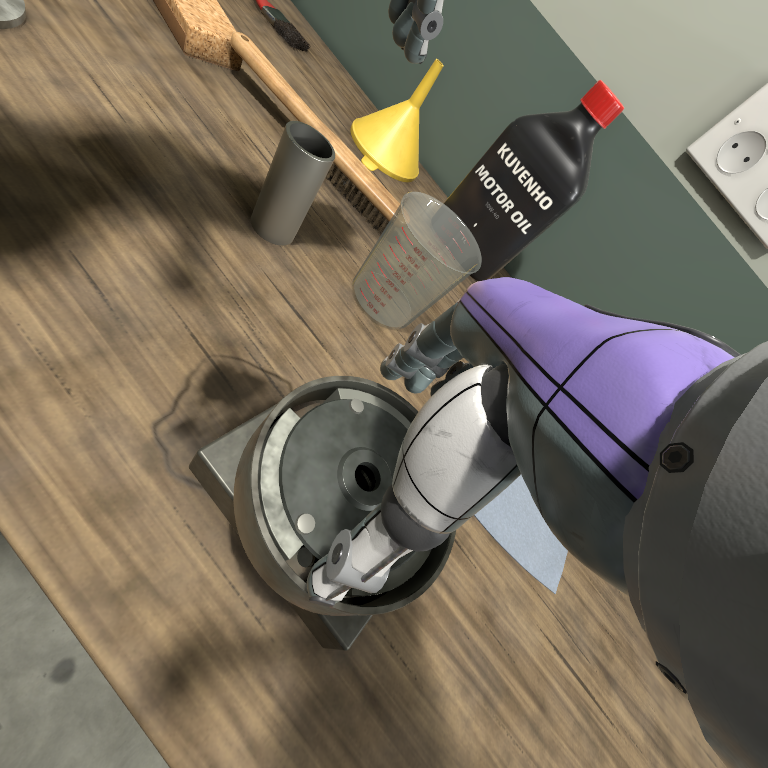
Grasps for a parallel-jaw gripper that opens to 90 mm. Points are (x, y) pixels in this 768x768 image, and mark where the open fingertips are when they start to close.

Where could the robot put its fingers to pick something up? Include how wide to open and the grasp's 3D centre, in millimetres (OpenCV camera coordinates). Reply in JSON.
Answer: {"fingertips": [[259, 151], [331, 197]], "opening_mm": 63, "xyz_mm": [-71, -171, 308]}

